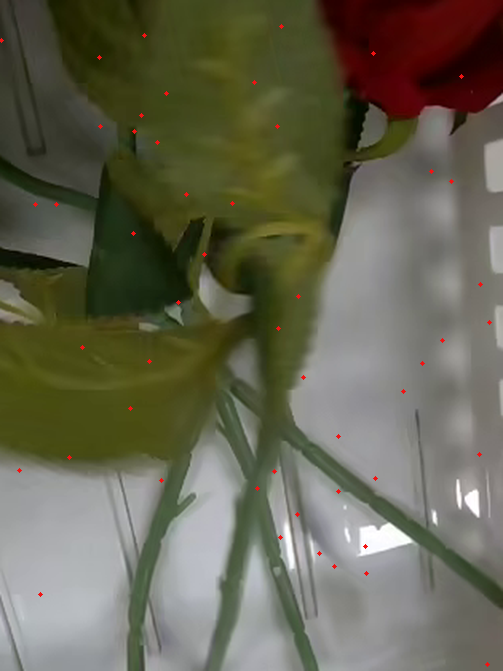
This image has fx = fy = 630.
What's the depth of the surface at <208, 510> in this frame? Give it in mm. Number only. 215
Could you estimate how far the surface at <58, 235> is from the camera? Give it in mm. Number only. 194
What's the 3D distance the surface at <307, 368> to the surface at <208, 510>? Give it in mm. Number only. 62
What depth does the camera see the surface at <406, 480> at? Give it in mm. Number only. 224
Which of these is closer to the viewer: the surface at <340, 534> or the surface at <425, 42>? surface at <425, 42>
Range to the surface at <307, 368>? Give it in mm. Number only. 201
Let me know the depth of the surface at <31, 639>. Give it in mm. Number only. 212
